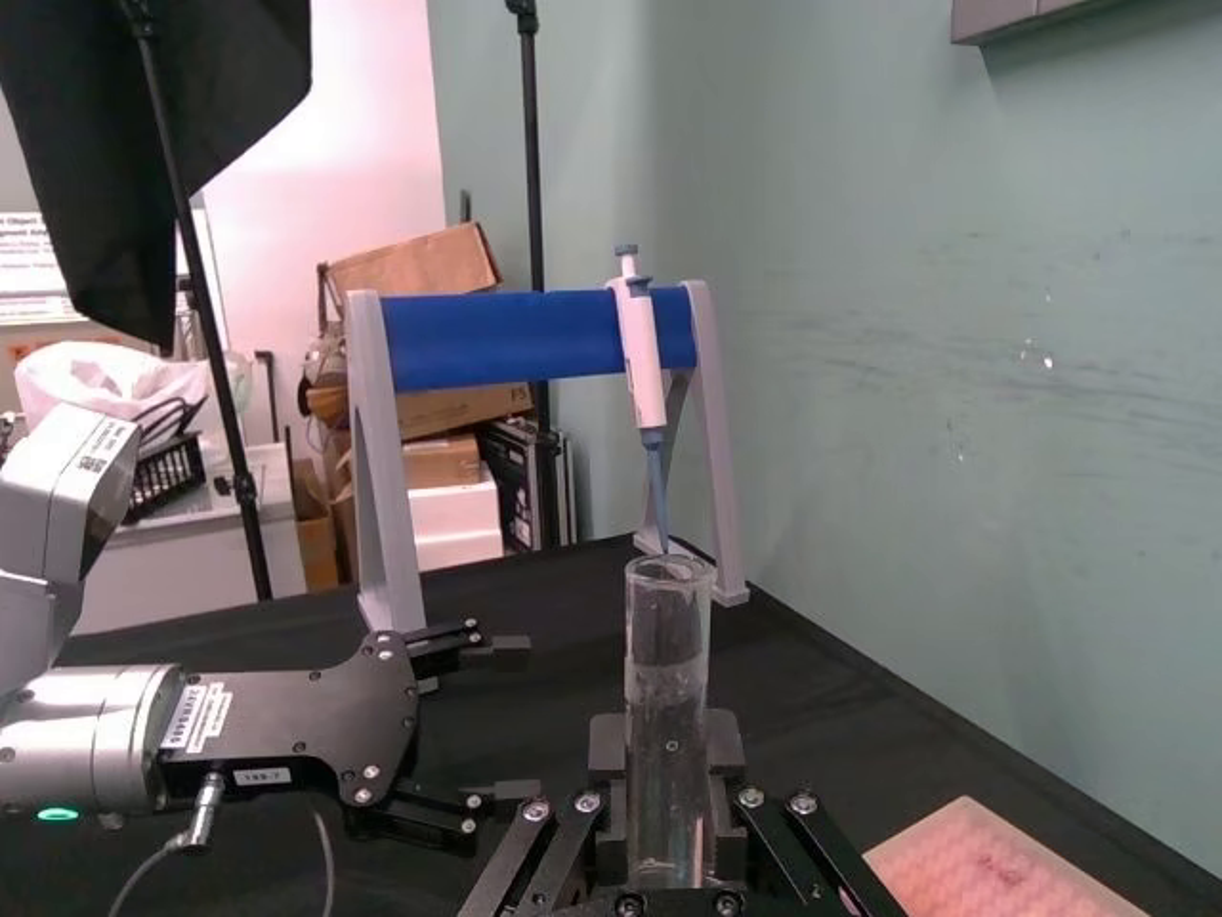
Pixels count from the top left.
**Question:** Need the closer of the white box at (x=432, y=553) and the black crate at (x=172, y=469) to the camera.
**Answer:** The black crate.

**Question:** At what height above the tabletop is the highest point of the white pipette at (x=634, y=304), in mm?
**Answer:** 269 millimeters.

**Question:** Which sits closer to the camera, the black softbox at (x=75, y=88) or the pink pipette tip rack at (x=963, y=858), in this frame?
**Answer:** The pink pipette tip rack.

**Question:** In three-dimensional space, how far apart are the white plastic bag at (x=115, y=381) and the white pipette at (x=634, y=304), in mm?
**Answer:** 1068 millimeters.

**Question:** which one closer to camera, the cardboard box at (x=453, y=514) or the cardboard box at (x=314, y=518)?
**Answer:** The cardboard box at (x=453, y=514).

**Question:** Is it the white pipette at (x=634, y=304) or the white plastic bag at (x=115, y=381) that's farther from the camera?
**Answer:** The white plastic bag.

